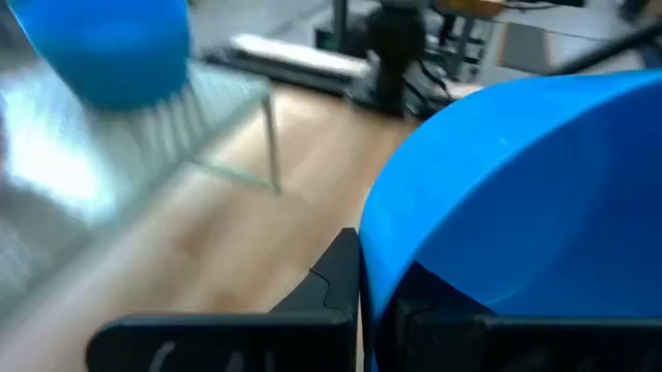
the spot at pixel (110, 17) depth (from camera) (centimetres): 23.5
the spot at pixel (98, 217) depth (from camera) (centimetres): 19.2
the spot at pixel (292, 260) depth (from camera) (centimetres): 34.5
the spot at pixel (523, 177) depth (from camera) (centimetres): 12.4
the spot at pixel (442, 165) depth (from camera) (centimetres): 7.8
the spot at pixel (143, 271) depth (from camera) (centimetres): 32.1
